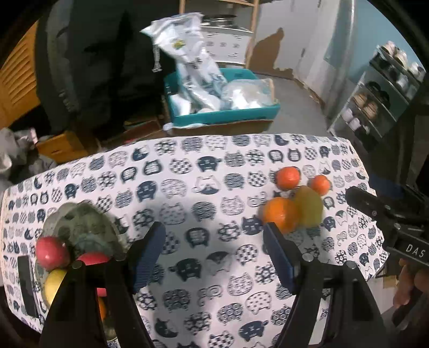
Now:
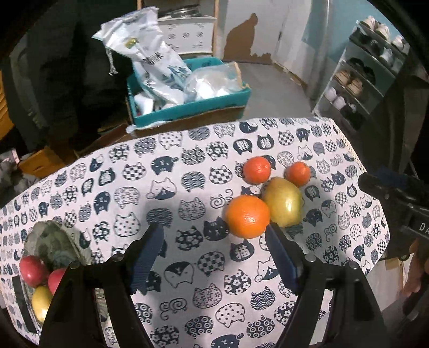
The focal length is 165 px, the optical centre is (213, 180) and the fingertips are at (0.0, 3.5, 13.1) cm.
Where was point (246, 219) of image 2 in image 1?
[282, 217]
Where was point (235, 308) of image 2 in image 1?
[263, 297]
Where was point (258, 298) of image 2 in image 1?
[282, 289]
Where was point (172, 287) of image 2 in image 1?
[211, 275]
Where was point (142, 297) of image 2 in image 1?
[181, 283]
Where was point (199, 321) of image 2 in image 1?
[230, 308]
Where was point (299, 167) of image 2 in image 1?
[321, 180]
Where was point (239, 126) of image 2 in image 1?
[273, 138]
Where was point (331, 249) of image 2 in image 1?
[341, 252]
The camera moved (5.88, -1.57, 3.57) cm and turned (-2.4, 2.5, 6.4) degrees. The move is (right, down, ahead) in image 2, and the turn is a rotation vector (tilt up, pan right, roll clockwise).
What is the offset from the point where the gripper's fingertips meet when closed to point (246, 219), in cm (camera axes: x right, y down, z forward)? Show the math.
In image 1: (282, 217)
Lens distortion: too large to triangulate
Depth by eye ≈ 20.6 cm
Right of the camera ≈ 4.3 cm
Down from the camera ≈ 5.0 cm
From the fingertips = (right, down, depth) − fingertips = (4.3, 5.0, 20.6) − (0.0, 3.5, 13.1) = (4.3, 1.5, 7.5) cm
Would the fingertips close on that exact spot? no
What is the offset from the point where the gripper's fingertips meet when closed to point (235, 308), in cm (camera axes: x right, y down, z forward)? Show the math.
In image 1: (263, 297)
Lens distortion: too large to triangulate
Depth by eye ≈ 18.2 cm
Right of the camera ≈ 3.2 cm
Down from the camera ≈ 18.4 cm
From the fingertips = (right, down, depth) − fingertips = (3.2, 18.4, 18.2) − (0.0, 3.5, 13.1) = (3.2, 14.9, 5.1) cm
Would the fingertips close on that exact spot? no
